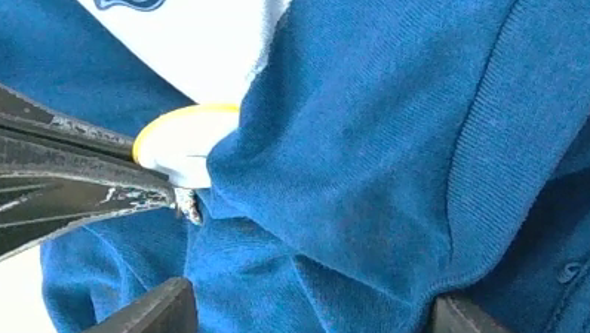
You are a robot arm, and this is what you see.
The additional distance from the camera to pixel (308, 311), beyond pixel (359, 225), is 0.060 m.
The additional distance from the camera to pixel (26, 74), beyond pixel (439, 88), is 0.139 m.
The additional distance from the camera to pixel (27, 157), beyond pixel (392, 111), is 0.037 m.
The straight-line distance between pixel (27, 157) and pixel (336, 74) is 0.084 m.
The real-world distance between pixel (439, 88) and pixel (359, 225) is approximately 0.035 m.
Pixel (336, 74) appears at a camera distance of 0.148 m.
